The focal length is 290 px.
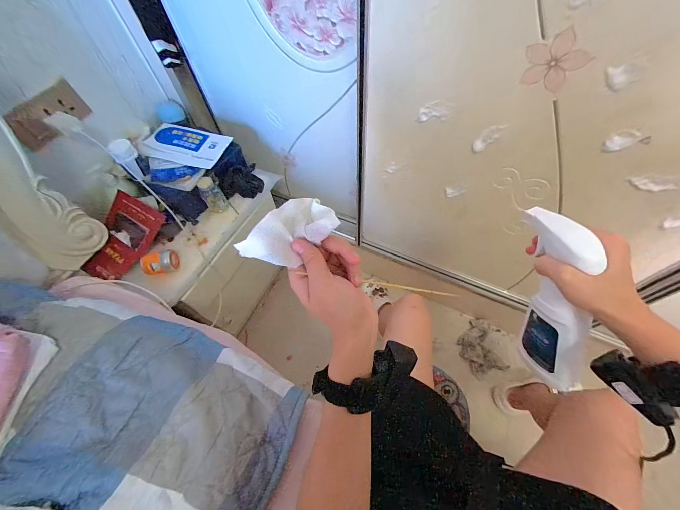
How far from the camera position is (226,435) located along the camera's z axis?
41.0cm

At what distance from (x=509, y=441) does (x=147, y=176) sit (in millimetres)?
1300

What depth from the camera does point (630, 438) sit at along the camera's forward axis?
0.45 m

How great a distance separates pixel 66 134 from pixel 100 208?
17.3cm

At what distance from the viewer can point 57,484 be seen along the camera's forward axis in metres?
0.36

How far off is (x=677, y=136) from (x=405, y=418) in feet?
1.82

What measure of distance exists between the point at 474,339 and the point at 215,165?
39.95 inches

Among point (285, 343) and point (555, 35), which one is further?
point (285, 343)

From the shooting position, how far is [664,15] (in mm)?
328

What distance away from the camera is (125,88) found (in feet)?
2.47

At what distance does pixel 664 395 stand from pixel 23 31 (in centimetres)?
114.0

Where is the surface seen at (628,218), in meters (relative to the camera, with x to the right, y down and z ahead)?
(0.526, -0.067, 0.526)

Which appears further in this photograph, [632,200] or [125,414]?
[632,200]

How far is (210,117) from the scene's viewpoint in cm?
91.5

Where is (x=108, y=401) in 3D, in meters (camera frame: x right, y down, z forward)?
(-0.321, 0.203, 0.401)

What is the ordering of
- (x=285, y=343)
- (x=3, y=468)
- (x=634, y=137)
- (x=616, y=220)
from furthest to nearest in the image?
(x=285, y=343) → (x=616, y=220) → (x=634, y=137) → (x=3, y=468)

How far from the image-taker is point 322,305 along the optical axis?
0.830 ft

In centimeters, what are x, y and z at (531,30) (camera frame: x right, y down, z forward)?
(26.1, -30.7, 39.4)

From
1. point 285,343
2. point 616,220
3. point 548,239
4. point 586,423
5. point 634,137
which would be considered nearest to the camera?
point 548,239

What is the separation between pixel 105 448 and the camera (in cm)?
38.1

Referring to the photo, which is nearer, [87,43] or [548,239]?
[548,239]

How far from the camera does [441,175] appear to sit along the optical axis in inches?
27.75

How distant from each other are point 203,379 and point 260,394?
0.09 meters
